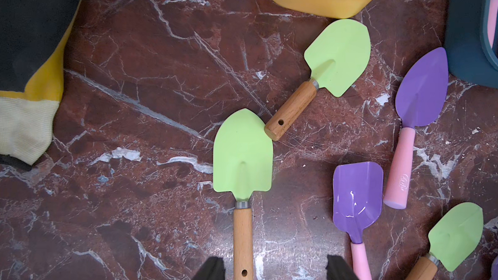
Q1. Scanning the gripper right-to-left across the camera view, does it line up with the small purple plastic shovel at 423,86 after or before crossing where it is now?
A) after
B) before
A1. B) before

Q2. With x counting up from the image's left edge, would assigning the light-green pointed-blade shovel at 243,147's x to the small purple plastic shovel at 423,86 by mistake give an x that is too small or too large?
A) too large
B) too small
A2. B) too small

